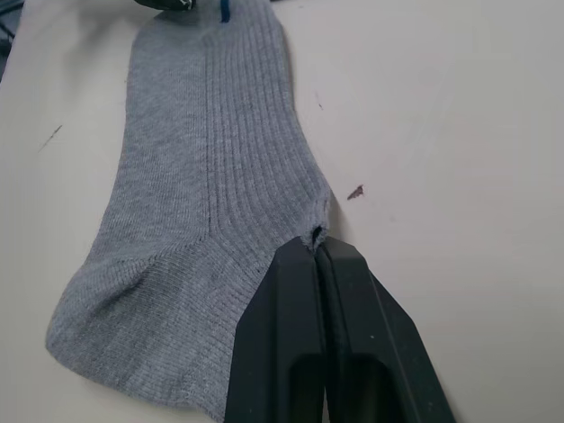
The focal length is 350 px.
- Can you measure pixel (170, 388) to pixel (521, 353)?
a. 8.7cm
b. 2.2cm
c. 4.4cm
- a.
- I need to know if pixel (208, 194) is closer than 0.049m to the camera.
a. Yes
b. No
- b.
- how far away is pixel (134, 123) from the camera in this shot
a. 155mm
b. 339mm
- a.
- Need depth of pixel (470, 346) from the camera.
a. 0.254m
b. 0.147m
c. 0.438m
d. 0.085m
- d.
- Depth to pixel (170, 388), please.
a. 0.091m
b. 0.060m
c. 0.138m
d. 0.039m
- a.
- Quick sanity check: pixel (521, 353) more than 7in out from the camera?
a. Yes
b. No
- b.
